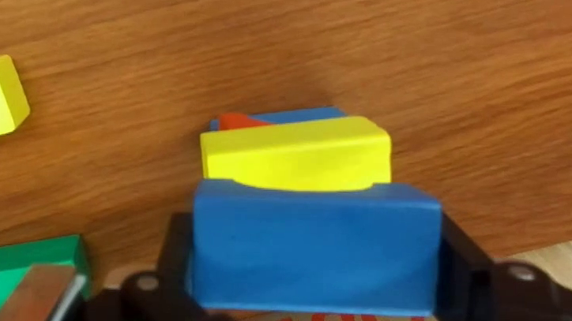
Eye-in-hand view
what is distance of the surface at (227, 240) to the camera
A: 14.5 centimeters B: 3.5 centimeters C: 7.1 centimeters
A
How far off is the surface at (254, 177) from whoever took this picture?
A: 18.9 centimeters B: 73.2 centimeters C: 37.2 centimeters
A
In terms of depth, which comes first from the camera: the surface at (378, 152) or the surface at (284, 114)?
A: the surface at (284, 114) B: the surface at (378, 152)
B
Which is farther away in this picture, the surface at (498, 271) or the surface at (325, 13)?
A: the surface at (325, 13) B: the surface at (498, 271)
A
